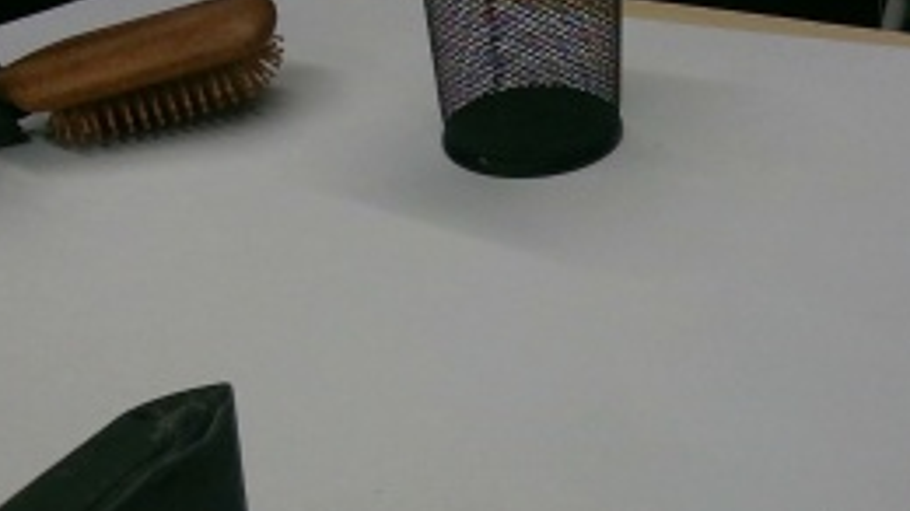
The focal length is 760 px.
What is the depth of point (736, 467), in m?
0.20
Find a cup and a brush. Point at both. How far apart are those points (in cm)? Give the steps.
Cup: pixel (523, 57), depth ≈ 29.2 cm
Brush: pixel (113, 61), depth ≈ 35.2 cm
Gap in the image plane ≈ 19.2 cm
Depth gap = 35.2 - 29.2 = 6.0 cm
Distance = √(gap in the image plane² + depth gap²) = √(19.2² + 6.0²) = 20.1 cm
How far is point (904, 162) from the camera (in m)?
0.31
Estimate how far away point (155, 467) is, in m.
0.07
